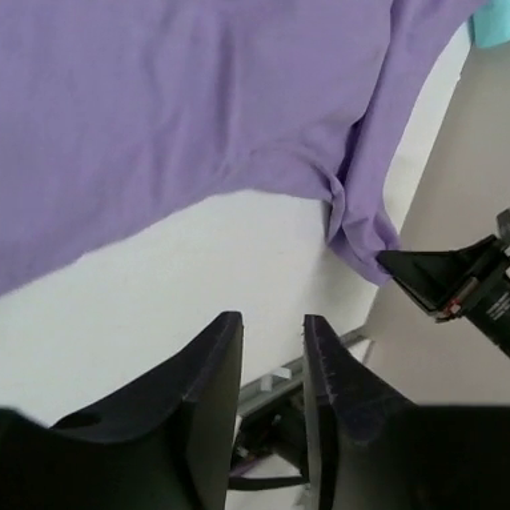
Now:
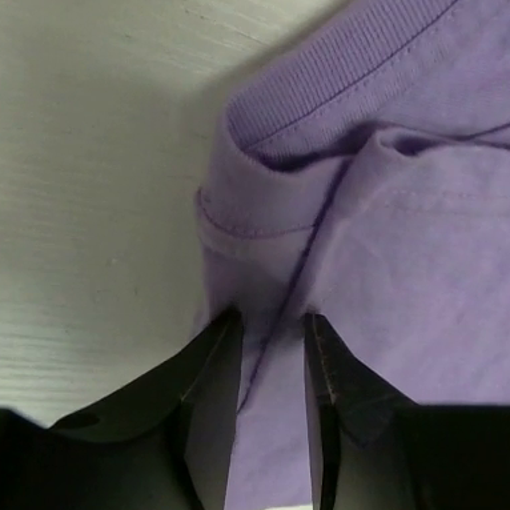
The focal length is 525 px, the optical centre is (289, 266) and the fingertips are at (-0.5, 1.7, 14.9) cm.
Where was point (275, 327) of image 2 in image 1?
out of view
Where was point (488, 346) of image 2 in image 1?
[69, 123]
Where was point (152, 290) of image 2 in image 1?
out of view
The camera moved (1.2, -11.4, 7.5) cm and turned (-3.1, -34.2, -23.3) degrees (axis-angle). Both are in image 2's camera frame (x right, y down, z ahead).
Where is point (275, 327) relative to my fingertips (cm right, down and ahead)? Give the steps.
In image 1: out of view, so can't triangulate
Depth by eye ≈ 15.2 cm
Right of the camera = (x - centre x) * depth / focal length = (275 - 289) * 15.2 / 525 = -0.4 cm
Down from the camera = (y - centre y) * depth / focal length = (327 - 266) * 15.2 / 525 = 1.8 cm
Offset = (right, down, depth) - fingertips = (-0.4, 1.8, 15.2) - (-0.5, 1.7, 14.9) = (0.1, 0.1, 0.3) cm
Would the fingertips close on that exact spot? yes
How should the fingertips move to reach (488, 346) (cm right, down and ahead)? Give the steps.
In image 1: (69, 123)
Lens distortion: small
Without the rotation = (69, 123) rotated by (3.1, 34.2, 23.3) degrees = (466, 86)
Disparity in y = 86 - 346 = -260 px
Pixels from centre = 86 - 266 = -180 px
Depth = (focal length * move down - pixels from centre * move ahead) / disparity = (525 * (-11.4) - (-180) * 7.5) / (-260) = (-5985 - (-1350)) / (-260) = -4635 / (-260) = 17.8 cm
Right of the camera = (x - centre x) * depth / focal length = (488 - 289) * 17.8 / 525 = 6.7 cm
Down from the camera = (y - centre y) * depth / focal length = (346 - 266) * 17.8 / 525 = 2.7 cm
Offset = (right, down, depth) - fingertips = (6.7, 2.7, 17.8) - (-0.5, 1.7, 14.9) = (7.2, 1.0, 2.9) cm
Would the fingertips close on that exact spot? no
